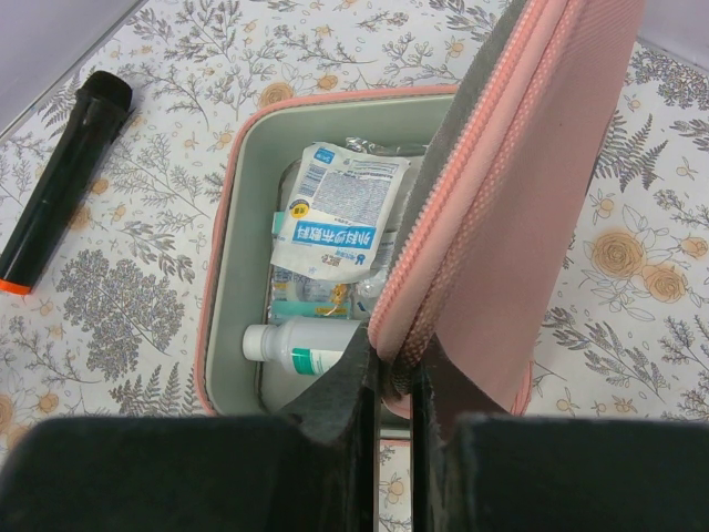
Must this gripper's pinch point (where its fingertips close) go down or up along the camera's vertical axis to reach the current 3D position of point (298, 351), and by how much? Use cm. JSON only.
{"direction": "down", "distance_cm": 4.4}

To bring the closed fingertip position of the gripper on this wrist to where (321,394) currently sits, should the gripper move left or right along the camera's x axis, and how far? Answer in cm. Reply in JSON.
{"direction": "left", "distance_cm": 1.9}

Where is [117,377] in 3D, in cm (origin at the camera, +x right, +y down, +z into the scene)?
(-21.4, 10.2, 45.4)

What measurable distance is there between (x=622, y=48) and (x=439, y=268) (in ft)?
0.318

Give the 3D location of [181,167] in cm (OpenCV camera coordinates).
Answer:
(-17.6, -10.0, 50.8)

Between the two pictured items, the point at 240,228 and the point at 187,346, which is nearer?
the point at 240,228

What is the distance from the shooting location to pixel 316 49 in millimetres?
509

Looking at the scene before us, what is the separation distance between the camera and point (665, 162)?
375 mm

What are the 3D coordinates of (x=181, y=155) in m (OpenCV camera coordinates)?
(-0.178, -0.114, 0.514)

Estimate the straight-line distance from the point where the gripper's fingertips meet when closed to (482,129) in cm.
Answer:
7.4

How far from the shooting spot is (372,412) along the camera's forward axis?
0.079m

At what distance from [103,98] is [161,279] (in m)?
0.202

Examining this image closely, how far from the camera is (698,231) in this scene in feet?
1.154

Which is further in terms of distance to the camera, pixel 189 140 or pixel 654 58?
pixel 189 140

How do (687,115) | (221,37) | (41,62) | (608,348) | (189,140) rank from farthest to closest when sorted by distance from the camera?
(41,62), (221,37), (189,140), (687,115), (608,348)

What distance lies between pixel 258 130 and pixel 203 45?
226mm

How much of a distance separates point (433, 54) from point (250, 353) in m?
0.330

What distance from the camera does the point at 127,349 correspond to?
1.510 ft

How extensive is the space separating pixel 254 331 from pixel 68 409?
21.3cm

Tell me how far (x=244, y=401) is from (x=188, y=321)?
0.114 m

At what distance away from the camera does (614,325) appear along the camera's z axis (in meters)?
0.349

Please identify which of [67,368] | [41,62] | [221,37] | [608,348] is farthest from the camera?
[41,62]

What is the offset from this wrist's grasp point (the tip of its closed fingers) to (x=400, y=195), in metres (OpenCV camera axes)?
(0.023, -0.074, 0.217)

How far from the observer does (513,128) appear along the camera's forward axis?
0.310 feet

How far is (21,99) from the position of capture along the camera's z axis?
0.611 meters

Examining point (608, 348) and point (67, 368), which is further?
point (67, 368)

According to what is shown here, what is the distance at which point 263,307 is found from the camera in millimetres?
413
